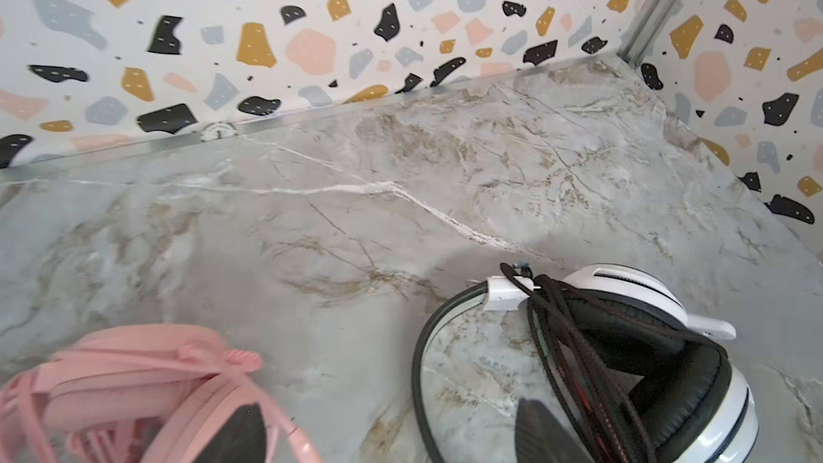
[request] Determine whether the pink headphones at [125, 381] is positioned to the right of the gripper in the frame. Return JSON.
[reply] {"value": false}
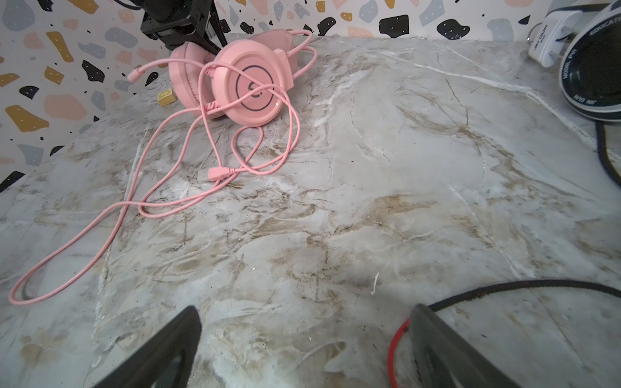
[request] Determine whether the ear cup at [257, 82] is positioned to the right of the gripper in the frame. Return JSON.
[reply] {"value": false}
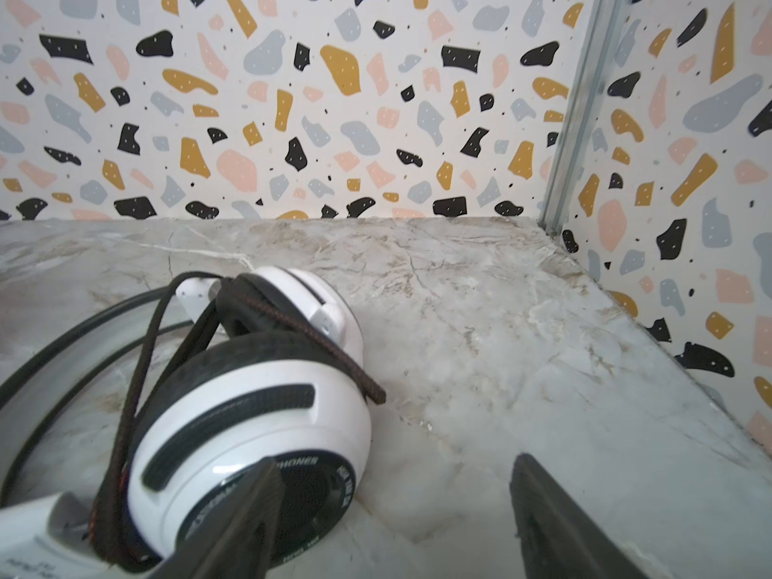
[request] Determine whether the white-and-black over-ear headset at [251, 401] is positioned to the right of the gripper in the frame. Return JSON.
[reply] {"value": false}
